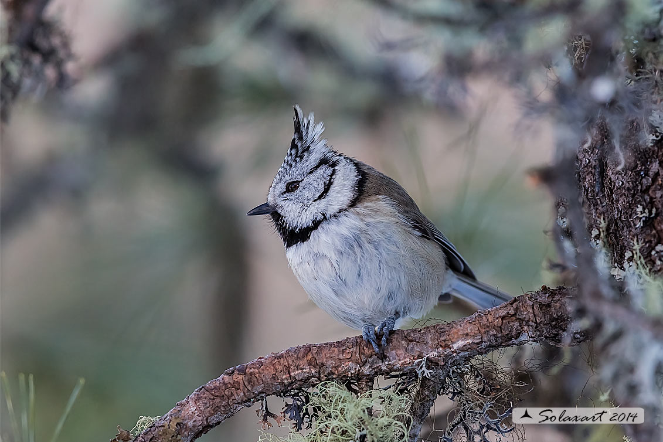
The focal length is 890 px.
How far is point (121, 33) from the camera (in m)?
0.390
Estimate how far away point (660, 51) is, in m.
0.219
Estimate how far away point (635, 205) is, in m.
0.224
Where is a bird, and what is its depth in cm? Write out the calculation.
Pixel: (362, 240)
Edges: (282, 164), (489, 308)
Size in pixels = √((489 − 282)² + (308 − 164)²) = 252 px
True size ≈ 8.3 cm
Depth = focal length × true size ÷ size in pixels = 890 × 8.3 ÷ 252 = 29.3 cm
